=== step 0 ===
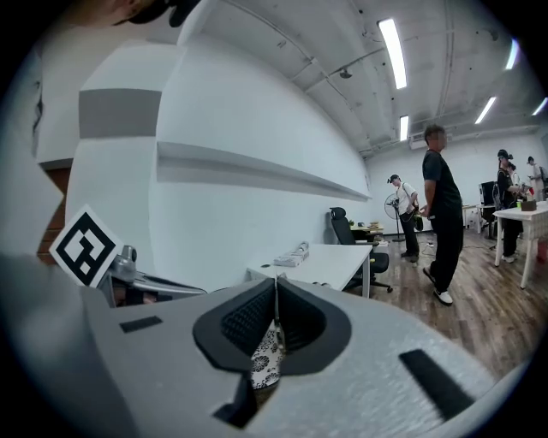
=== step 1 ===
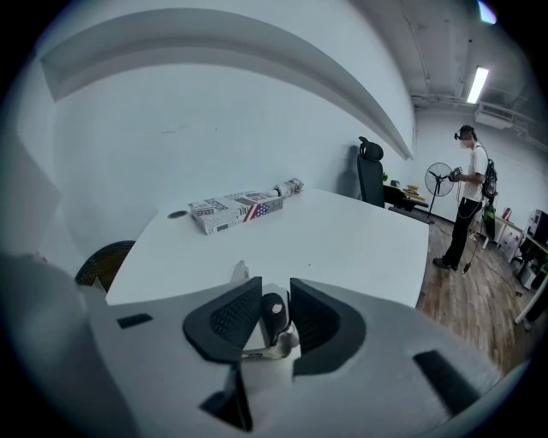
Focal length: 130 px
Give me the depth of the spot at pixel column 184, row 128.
36 centimeters
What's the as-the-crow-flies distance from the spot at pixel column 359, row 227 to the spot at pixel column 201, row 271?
36 centimeters
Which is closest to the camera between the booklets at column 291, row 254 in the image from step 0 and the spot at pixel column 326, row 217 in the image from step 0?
the booklets at column 291, row 254 in the image from step 0
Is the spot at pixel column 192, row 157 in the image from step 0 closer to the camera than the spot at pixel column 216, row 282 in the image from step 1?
no
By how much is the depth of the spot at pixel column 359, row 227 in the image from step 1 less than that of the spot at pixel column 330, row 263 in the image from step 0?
44 centimeters
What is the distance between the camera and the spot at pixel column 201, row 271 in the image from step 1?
17 centimeters
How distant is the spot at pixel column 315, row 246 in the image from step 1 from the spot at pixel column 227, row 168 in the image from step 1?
45 centimeters
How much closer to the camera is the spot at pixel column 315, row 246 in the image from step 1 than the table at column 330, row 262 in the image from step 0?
52 centimeters
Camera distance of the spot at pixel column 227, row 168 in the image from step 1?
50 centimeters
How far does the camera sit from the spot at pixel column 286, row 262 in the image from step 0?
80 centimeters
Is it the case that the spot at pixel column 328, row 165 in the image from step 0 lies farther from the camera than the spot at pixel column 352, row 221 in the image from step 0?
no
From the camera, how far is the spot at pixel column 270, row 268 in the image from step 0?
81 centimeters
